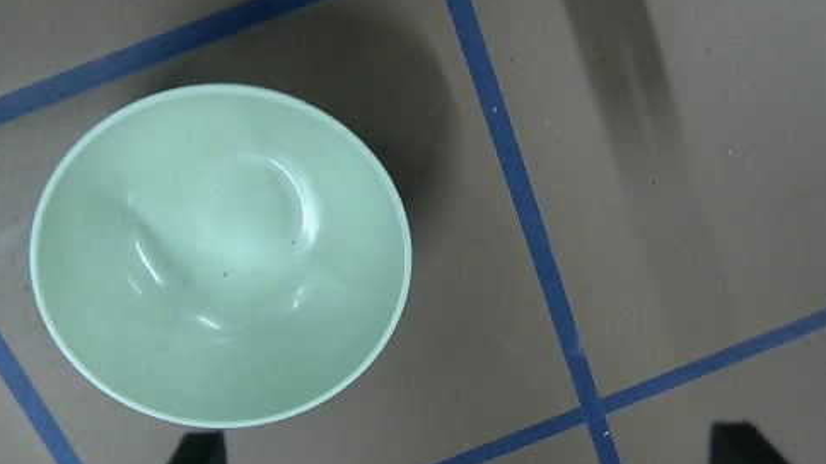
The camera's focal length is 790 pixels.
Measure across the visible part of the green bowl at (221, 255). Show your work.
Actual span ≈ 13.4 cm
Edges: (29, 255), (410, 255)
Apparent span = 410 − 29 = 381 px
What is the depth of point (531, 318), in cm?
37.4
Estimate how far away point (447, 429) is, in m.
0.386
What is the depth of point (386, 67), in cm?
33.0
